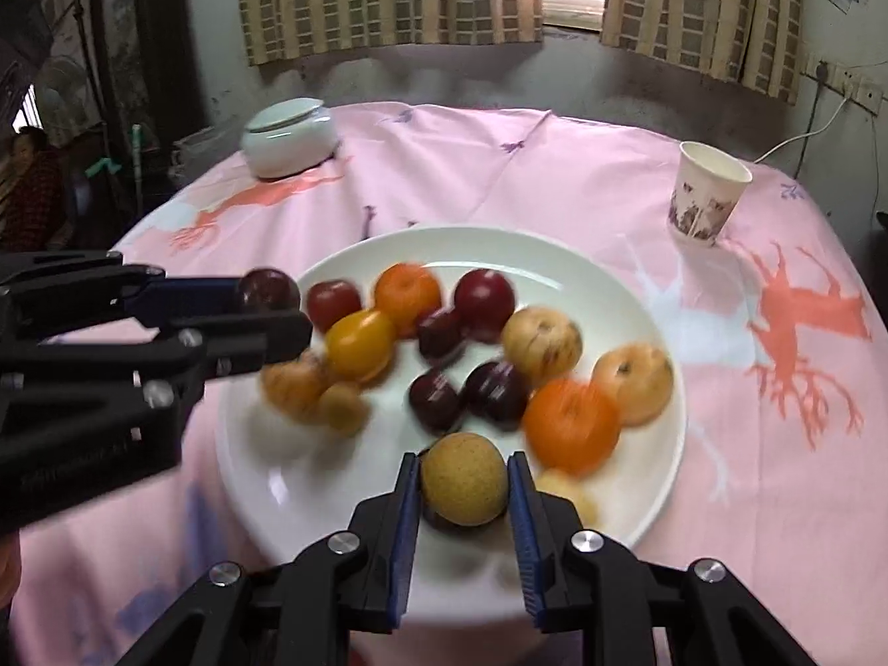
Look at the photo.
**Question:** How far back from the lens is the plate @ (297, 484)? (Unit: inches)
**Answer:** About 7.6in.

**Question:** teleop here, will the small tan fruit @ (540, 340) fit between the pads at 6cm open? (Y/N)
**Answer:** Y

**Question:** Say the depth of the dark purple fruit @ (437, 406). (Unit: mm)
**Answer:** It's roughly 198mm from the lens.

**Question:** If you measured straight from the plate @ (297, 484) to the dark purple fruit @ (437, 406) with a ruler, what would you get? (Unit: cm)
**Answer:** The distance is about 8.5cm.

